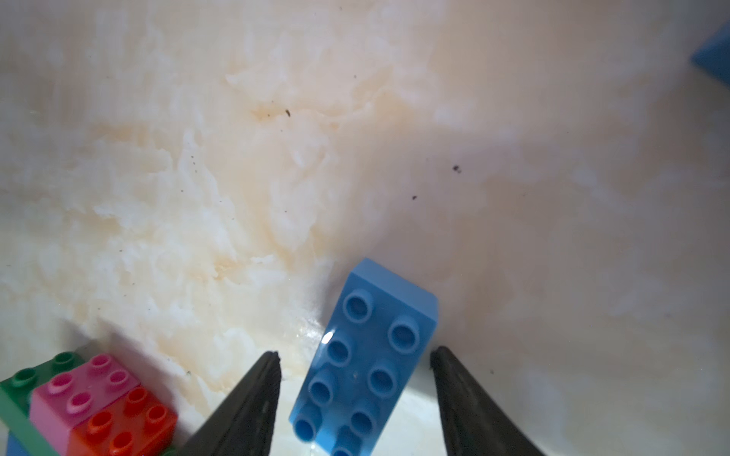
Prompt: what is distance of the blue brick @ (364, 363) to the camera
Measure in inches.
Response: About 3 in.

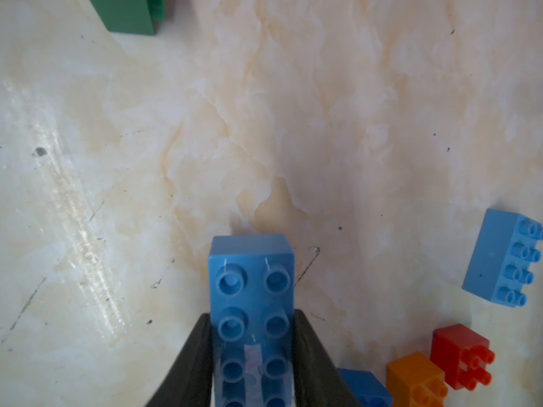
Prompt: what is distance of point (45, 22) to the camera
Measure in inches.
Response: About 3 in.

